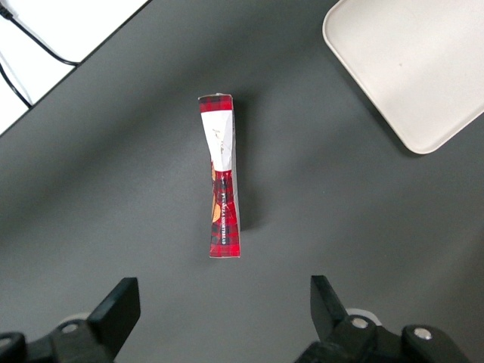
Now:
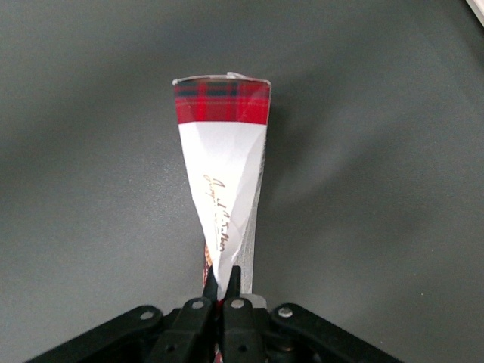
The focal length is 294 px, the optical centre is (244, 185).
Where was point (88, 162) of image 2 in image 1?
[152, 135]
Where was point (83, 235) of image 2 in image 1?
[152, 172]
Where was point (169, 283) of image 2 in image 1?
[197, 193]
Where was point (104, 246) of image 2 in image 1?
[163, 177]
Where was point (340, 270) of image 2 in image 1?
[281, 179]
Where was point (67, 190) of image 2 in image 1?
[142, 150]
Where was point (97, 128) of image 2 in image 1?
[155, 117]
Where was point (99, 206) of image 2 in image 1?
[159, 157]
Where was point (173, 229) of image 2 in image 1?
[197, 165]
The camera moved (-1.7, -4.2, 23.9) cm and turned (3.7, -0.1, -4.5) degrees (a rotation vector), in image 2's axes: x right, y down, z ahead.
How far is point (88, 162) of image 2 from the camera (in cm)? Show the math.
In image 1: (152, 135)
Lens distortion: small
Corrected for the turn = (152, 135) rotated by (-3.7, 0.1, 4.5) degrees = (157, 147)
Disparity in x = 157 - 88 = 69 px
Pixels from centre = 157 - 244 = -87 px
Depth = (focal length * move right - pixels from centre * move ahead) / disparity = (294 * (-1.7) - (-87) * 23.9) / 69 = (-499.8 - (-2079.3)) / 69 = 1579.5 / 69 = 22.9 cm
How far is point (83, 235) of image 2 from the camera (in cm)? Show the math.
In image 1: (152, 172)
Lens distortion: small
Corrected for the turn = (152, 172) rotated by (-3.7, 0.1, 4.5) degrees = (153, 184)
Disparity in x = 153 - 83 = 70 px
Pixels from centre = 153 - 244 = -91 px
Depth = (focal length * move right - pixels from centre * move ahead) / disparity = (294 * (-1.7) - (-91) * 23.9) / 70 = (-499.8 - (-2174.9)) / 70 = 1675.1 / 70 = 23.9 cm
